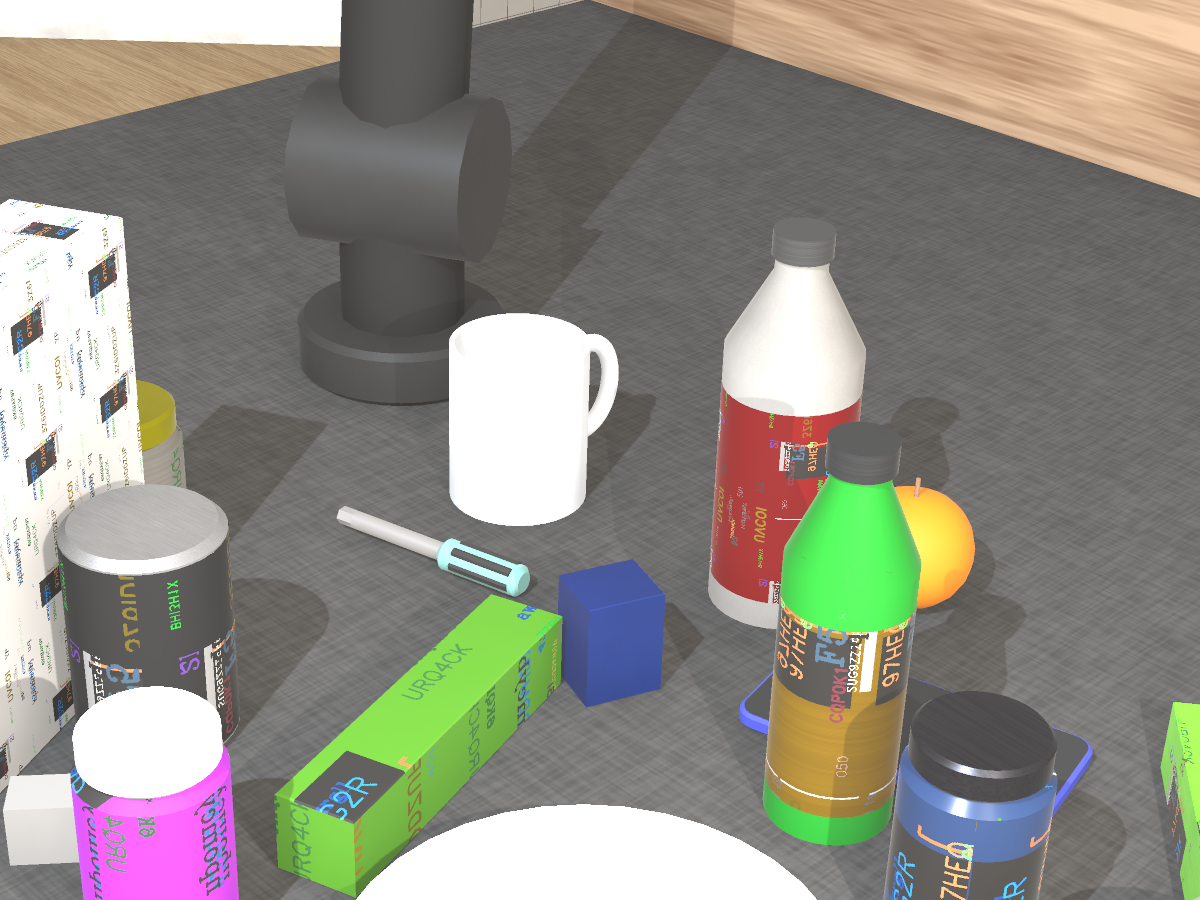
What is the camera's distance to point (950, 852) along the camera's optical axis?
0.799 m

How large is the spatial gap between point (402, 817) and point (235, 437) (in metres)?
0.391

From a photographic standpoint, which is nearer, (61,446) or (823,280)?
(61,446)

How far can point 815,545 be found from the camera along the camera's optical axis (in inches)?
33.67

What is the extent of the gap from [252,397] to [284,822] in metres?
0.444

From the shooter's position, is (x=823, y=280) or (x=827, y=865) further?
(x=823, y=280)

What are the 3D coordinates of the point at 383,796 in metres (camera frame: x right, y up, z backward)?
(-0.090, -0.144, -0.869)

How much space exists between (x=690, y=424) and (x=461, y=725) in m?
0.377

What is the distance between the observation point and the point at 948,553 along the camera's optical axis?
1.048 m

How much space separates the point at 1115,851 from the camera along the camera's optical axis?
35.93 inches

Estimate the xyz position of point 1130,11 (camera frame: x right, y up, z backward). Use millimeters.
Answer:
(405, 335, -1603)

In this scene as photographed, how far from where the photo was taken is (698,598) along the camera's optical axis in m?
1.083

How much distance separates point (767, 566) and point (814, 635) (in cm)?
18.0

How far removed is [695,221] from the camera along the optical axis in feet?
5.039

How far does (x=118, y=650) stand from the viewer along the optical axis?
0.907 metres

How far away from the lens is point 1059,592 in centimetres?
109.9

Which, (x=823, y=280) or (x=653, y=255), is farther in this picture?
(x=653, y=255)

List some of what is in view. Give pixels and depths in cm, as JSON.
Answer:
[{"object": "jar", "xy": [153, 799], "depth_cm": 78.2}, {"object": "can", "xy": [149, 597], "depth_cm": 89.5}]
